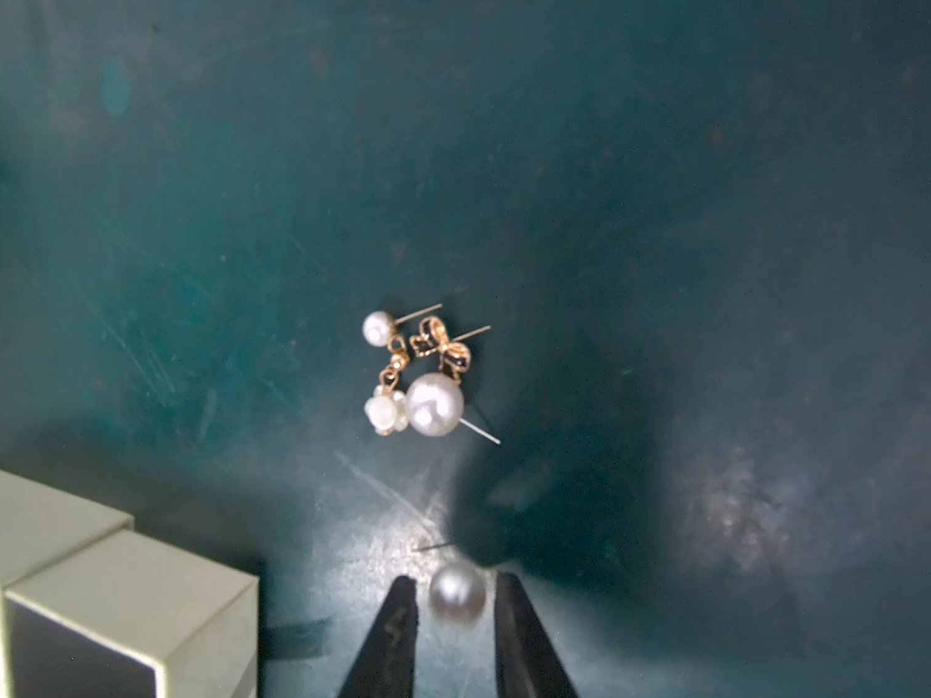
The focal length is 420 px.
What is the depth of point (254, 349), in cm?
12.0
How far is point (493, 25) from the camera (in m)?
0.091
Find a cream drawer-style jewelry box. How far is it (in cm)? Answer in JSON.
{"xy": [97, 612], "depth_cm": 10.6}
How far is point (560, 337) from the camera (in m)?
0.096
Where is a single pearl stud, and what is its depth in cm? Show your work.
Position in the image: (456, 594)
Edges: (451, 620), (464, 563)
Apparent size = sqrt((464 - 451)**2 + (620 - 563)**2) = 58 px
Physical size ~ 1.6 cm
Depth = focal length * physical size / apparent size = 420 * 1.6 / 58 = 11.6 cm
